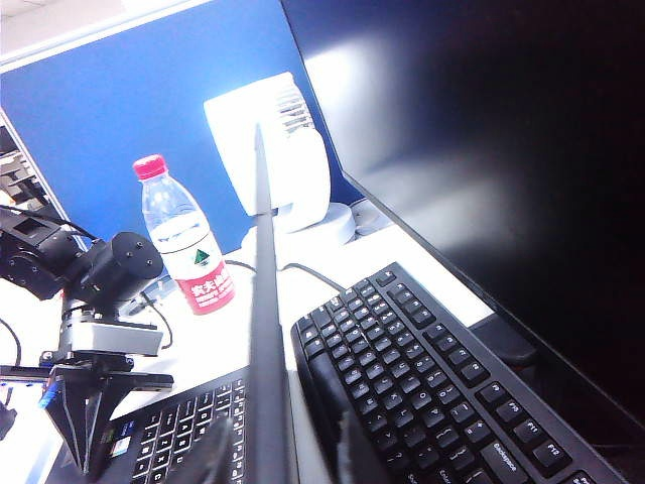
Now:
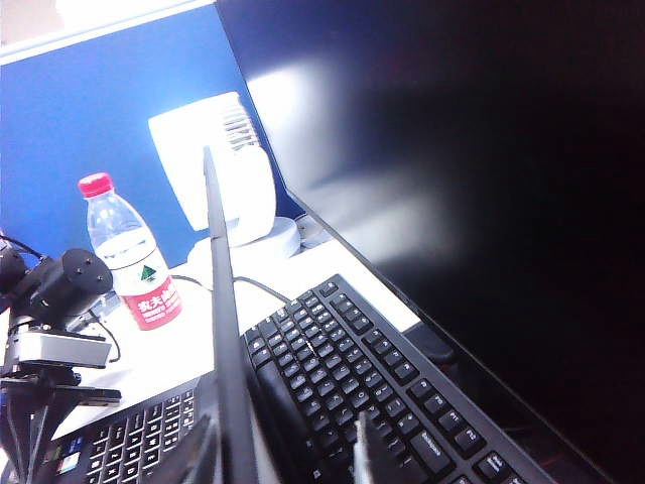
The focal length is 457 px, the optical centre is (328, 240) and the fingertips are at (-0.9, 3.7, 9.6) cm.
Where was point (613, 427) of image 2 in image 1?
out of view
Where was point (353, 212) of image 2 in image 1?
[415, 196]
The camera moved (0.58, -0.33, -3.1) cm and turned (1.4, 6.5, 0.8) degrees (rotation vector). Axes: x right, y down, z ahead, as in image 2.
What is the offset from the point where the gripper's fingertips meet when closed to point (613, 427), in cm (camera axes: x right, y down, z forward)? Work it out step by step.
Match in image 1: out of view, so can't triangulate
Depth by eye ≈ 15.1 cm
Right of the camera = (x − centre x) × depth ÷ focal length = (613 − 328) × 15.1 ÷ 457 = 9.4 cm
Down from the camera = (y − centre y) × depth ÷ focal length = (427 − 240) × 15.1 ÷ 457 = 6.2 cm
From the fingertips = (right, down, depth) − fingertips = (9.4, 6.2, 15.1) − (-0.9, 3.7, 9.6) = (10.3, 2.5, 5.5) cm
Between the fingers? no
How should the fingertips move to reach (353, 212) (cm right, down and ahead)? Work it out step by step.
Match in image 1: (415, 196)
Lens distortion: small
With the camera's turn undone = (415, 196) rotated by (-1.4, -6.5, -0.8) degrees = (362, 207)
Shift in x = 362 − 353 = 9 px, too small to triangulate
Depth by eye ≈ 33.4 cm
Right of the camera = (x − centre x) × depth ÷ focal length = (353 − 328) × 33.4 ÷ 457 = 1.8 cm
Down from the camera = (y − centre y) × depth ÷ focal length = (212 − 240) × 33.4 ÷ 457 = -2.0 cm
From the fingertips = (right, down, depth) − fingertips = (1.8, -2.0, 33.4) − (-0.9, 3.7, 9.6) = (2.7, -5.7, 23.8) cm
Between the fingers? no
